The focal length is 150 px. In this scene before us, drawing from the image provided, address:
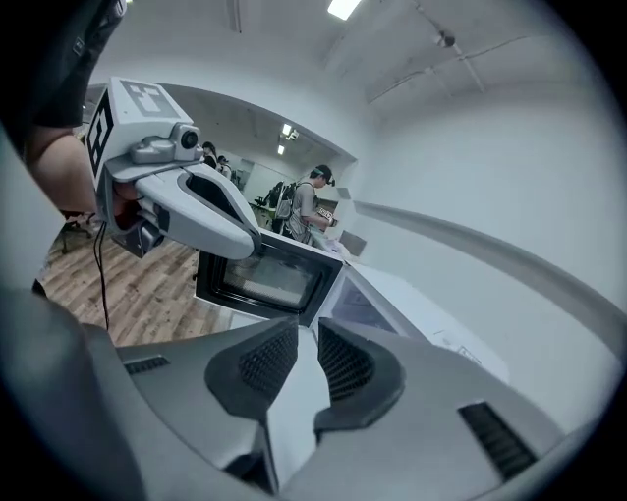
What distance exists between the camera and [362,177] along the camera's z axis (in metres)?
2.271

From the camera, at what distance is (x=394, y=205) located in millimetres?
1555

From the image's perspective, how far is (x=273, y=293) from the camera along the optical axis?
1.306 feet

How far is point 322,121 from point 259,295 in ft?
8.441

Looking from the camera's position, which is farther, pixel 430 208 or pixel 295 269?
pixel 430 208

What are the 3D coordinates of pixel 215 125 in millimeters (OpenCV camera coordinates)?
(-3041, -3917, 3255)

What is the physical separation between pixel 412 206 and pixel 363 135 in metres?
1.645

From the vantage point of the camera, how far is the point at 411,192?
136.6 cm

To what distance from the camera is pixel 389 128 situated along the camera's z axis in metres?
1.853

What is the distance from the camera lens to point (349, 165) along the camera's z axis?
8.060 ft

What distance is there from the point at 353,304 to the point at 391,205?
1535 millimetres

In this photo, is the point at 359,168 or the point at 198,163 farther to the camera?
the point at 359,168

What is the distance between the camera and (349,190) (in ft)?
7.631

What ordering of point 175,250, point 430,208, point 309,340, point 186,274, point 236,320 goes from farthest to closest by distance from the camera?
point 175,250, point 186,274, point 430,208, point 309,340, point 236,320

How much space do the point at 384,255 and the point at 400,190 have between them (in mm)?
794

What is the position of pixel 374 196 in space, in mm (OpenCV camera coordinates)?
(854, -740, 1912)

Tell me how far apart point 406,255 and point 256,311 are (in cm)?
151.4

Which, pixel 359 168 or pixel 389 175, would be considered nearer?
pixel 389 175

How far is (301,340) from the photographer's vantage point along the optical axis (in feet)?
1.314

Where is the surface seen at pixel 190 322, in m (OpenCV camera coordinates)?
(-0.960, 0.573, 0.894)

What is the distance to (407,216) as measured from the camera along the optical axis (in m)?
1.487

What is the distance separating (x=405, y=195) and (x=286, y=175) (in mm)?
4171

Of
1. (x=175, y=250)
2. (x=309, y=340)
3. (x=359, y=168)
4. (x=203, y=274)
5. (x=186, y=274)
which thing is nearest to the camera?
(x=203, y=274)
